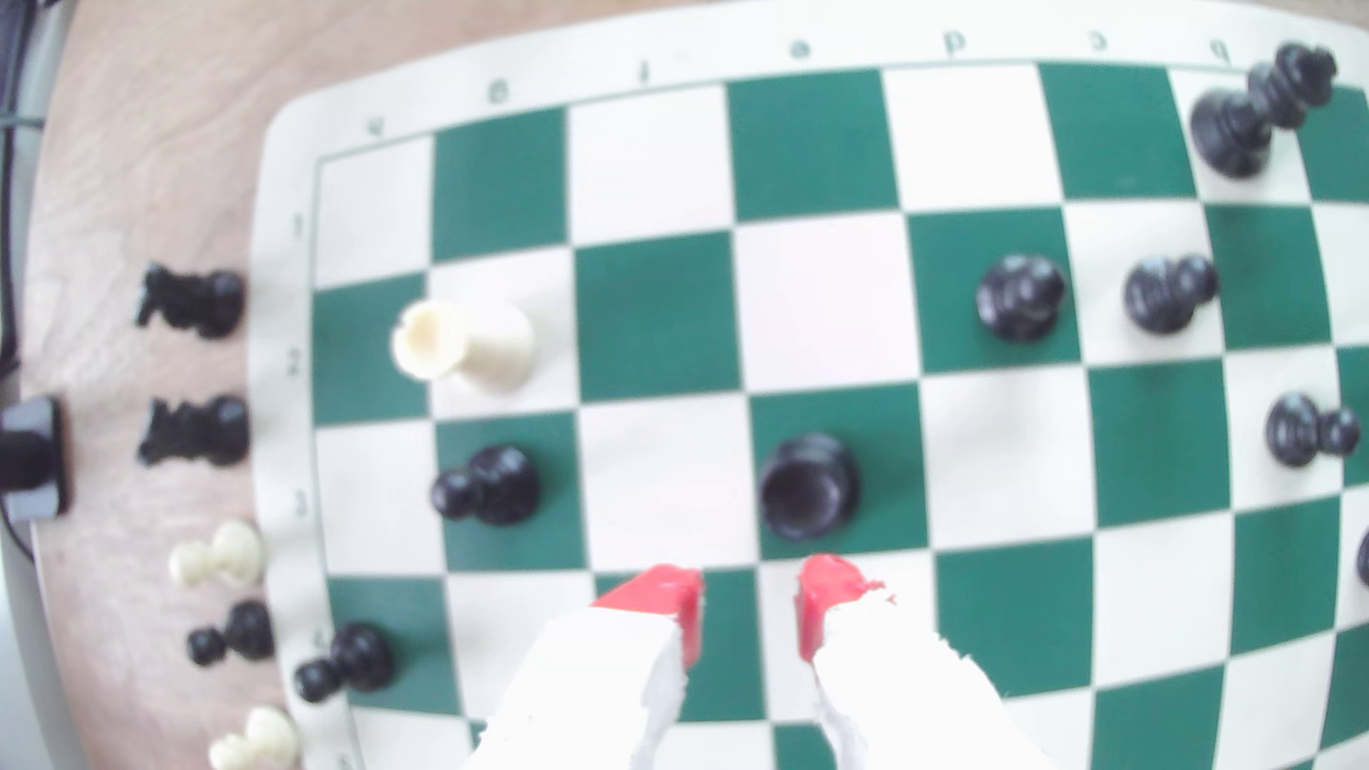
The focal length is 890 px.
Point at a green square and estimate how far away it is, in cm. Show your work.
Position in the image: (810, 124)
Edges: (732, 151), (888, 137)
Span in the image = sqrt((888 - 732)^2 + (151 - 137)^2) = 157 px
Physical span: about 3.6 cm
Distance from the camera = focal length * physical span / span in the image = 890 * 3.6 / 157 = 20.4 cm
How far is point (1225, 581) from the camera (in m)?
0.171
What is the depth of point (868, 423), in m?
0.186
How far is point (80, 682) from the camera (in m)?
0.227
